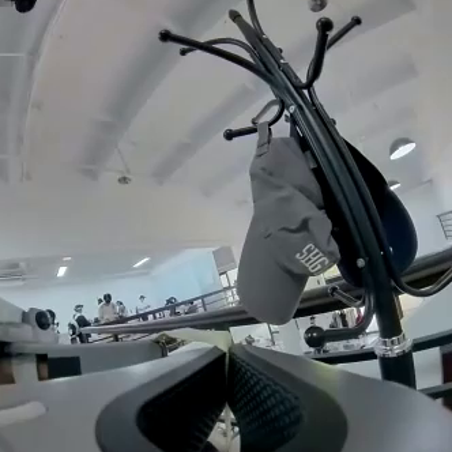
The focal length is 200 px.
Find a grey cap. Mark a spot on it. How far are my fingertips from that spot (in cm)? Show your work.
Where the fingertips would meet: at (219, 344), depth ≈ 10.7 cm
Grey cap: at (290, 245), depth ≈ 23.8 cm
Forward = object depth - fingertip depth = 23.8 - 10.7 = 13.1 cm
Right of the fingertips ≈ 7.6 cm
Down from the fingertips ≈ -5.5 cm
Total distance = sqrt(forward^2 + right^2 + down^2) = sqrt(13.1^2 + 7.6^2 + (-5.5)^2) = 16.1 cm
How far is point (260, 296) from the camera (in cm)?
26.5
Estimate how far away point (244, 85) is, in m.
2.551
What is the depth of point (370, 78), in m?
2.464
